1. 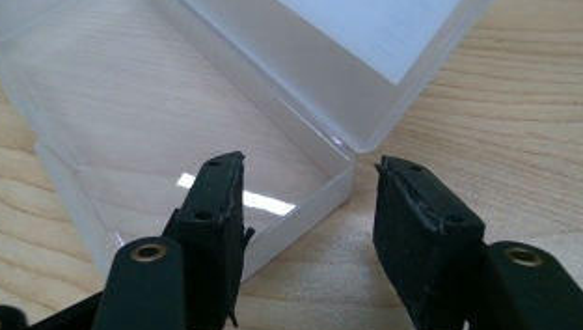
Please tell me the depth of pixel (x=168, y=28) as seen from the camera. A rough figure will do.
About 18 cm.
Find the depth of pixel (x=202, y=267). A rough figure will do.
About 7 cm.
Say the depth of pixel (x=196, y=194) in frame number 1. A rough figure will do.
About 8 cm.
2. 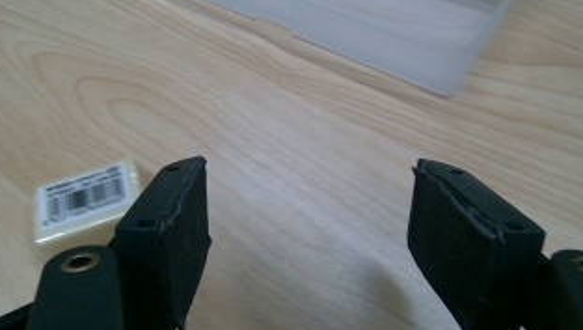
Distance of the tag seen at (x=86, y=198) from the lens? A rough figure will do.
About 11 cm.
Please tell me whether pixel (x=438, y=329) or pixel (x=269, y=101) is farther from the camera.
Pixel (x=269, y=101).
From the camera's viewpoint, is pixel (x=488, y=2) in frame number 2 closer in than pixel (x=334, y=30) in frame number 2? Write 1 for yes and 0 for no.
0
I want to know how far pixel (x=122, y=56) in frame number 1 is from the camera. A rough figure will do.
About 17 cm.
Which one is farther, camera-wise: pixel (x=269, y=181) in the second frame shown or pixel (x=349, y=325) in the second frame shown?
Pixel (x=269, y=181) in the second frame shown.
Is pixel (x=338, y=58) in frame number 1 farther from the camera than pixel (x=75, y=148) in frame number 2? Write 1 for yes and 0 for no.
0
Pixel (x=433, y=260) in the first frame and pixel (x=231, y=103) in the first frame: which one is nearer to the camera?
Pixel (x=433, y=260) in the first frame.
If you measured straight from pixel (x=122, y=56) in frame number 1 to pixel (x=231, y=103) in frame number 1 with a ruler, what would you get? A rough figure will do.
About 6 cm.
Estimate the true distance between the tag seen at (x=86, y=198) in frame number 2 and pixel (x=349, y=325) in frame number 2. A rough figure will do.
About 8 cm.
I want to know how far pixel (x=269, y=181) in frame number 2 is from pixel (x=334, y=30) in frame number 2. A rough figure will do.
About 7 cm.
